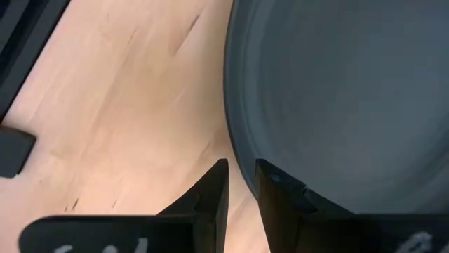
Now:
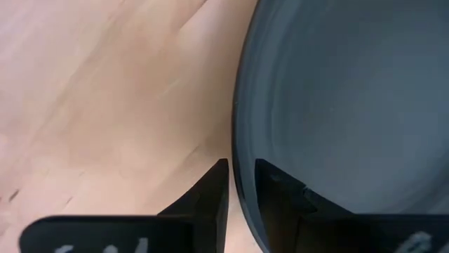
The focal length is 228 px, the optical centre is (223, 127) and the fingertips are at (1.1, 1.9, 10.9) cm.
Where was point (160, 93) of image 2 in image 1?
[170, 105]
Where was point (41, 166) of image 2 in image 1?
[91, 179]
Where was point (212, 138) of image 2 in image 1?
[220, 133]
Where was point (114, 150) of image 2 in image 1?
[142, 157]
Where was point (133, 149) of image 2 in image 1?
[157, 154]
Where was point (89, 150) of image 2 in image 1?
[123, 160]
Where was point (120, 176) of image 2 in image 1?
[150, 178]
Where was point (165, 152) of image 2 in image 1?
[183, 151]
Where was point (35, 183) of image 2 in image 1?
[88, 192]
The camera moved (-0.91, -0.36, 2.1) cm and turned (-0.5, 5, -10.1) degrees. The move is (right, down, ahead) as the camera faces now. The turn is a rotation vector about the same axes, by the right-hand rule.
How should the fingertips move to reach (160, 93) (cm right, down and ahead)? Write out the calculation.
Same point in image 1: (170, 105)
Lens distortion: small
Without the rotation = (170, 105) rotated by (0.5, -5, 10.1) degrees = (154, 91)
Parallax in x = 154 − 160 = -6 px, too small to triangulate
Estimated depth ≈ 10.1 cm
Right of the camera = (x − centre x) × depth / focal length = (160 − 223) × 10.1 / 228 = -2.8 cm
Down from the camera = (y − centre y) × depth / focal length = (93 − 127) × 10.1 / 228 = -1.5 cm
Offset = (right, down, depth) − fingertips = (-2.8, -1.5, 10.1) − (1.1, 1.9, 10.9) = (-3.9, -3.4, -0.8) cm
Between the fingers? no
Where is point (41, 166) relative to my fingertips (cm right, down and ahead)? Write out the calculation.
Same point in image 1: (91, 179)
Lens distortion: small
Without the rotation = (91, 179) rotated by (0.5, -5, 10.1) degrees = (56, 153)
Parallax in x = 56 − 41 = 15 px
Pixels from centre = 56 − 223 = -167 px
Depth = (focal length × move right − pixels from centre × move ahead) / parallax = (228 × (-0.91) − (-167) × 2.1) / 15 = (-207.48 − (-350.7)) / 15 = 143.22 / 15 = 9.5 cm
Right of the camera = (x − centre x) × depth / focal length = (41 − 223) × 9.5 / 228 = -7.6 cm
Down from the camera = (y − centre y) × depth / focal length = (166 − 127) × 9.5 / 228 = 1.6 cm
Offset = (right, down, depth) − fingertips = (-7.6, 1.6, 9.5) − (1.1, 1.9, 10.9) = (-8.7, -0.3, -1.4) cm
Between the fingers? no
